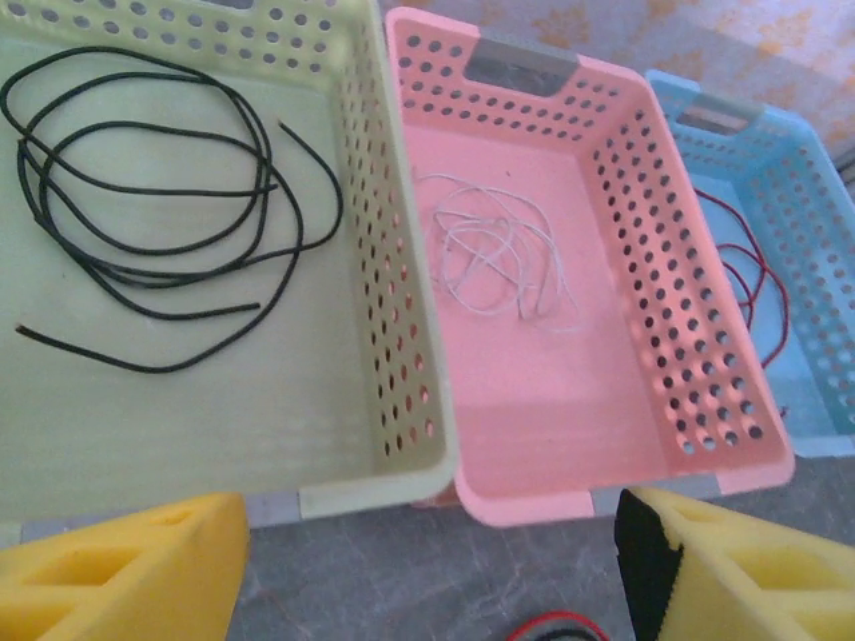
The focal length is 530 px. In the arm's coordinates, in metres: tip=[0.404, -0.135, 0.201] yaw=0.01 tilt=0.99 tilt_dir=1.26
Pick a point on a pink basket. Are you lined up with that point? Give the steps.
Pink basket: pixel (535, 501)
Going straight down, the gripper lands at: (263, 560)
Error right in the picture ~ 0.094 m
Error up in the picture ~ 0.020 m
Picture right, in the arm's axes = (cos(yaw), sin(yaw)) = (cos(0.01), sin(0.01)) = (1.000, 0.010)
Picture up, in the arm's axes = (-sin(yaw), cos(yaw)) = (-0.010, 1.000)
Move = error right * picture right + error up * picture up = 0.094 * (1.000, 0.010) + 0.020 * (-0.010, 1.000) = (0.094, 0.021) m
Goal = tip + move = (0.404, -0.135) + (0.094, 0.021) = (0.498, -0.114) m
Distance to move = sqrt(0.094**2 + 0.021**2) = 0.096 m
Lined up (within 0.02 m)? 0.096 >= 0.02, so no
